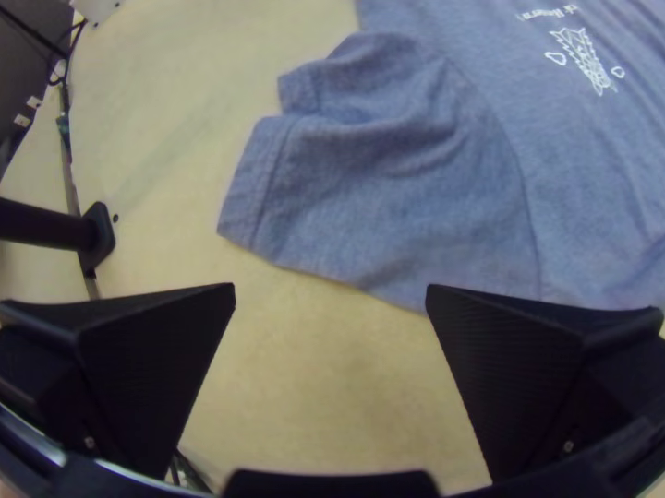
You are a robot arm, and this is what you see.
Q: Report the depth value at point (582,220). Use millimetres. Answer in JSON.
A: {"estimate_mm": 146}
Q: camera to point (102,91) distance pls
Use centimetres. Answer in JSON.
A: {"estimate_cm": 22.9}
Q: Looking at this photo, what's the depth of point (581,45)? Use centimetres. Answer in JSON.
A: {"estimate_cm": 14.7}
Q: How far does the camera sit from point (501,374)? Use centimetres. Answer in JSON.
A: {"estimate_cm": 6.6}
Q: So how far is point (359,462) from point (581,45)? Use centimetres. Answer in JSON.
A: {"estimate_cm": 33.2}
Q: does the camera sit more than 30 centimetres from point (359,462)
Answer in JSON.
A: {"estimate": false}
